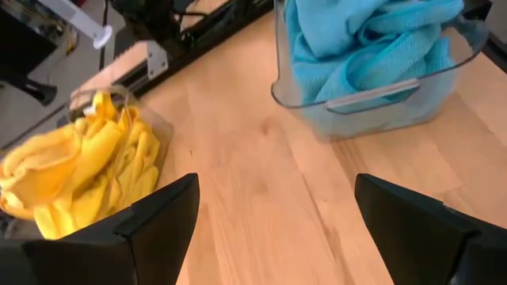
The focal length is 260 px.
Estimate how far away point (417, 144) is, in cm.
26.7
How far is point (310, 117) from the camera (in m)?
0.253
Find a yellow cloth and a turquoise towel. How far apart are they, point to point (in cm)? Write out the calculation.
Yellow cloth: pixel (80, 171), depth ≈ 33.8 cm
Turquoise towel: pixel (367, 43), depth ≈ 22.5 cm
Gap in the image plane ≈ 35.4 cm
Depth gap = 33.8 - 22.5 = 11.3 cm
Straight-line distance = √(gap in the image plane² + depth gap²) = √(35.4² + 11.3²) = 37.2 cm
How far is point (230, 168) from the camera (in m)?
0.365
